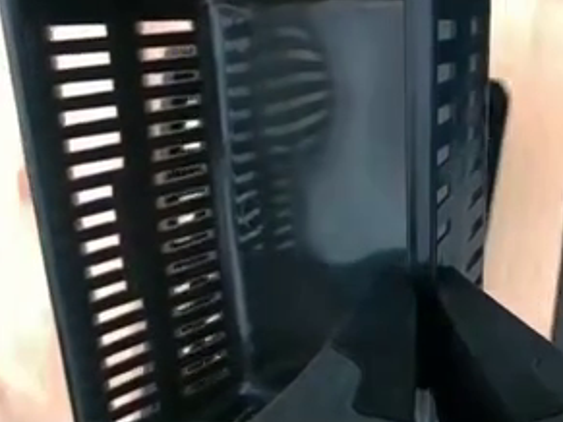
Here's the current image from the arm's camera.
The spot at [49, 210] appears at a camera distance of 158 mm.
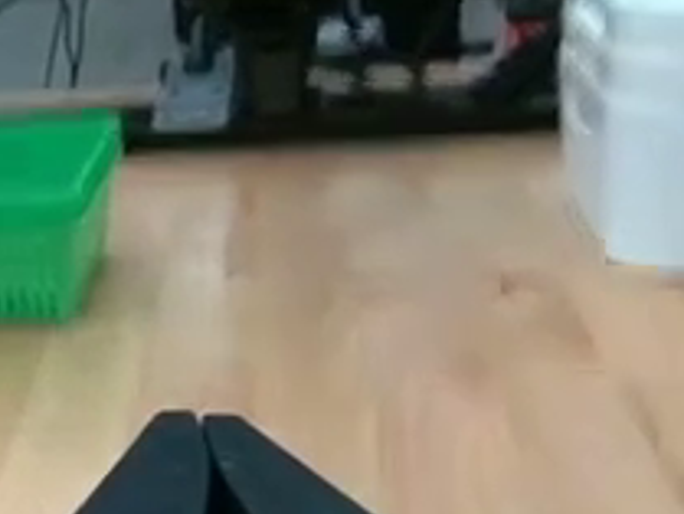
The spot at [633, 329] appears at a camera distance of 489 mm.
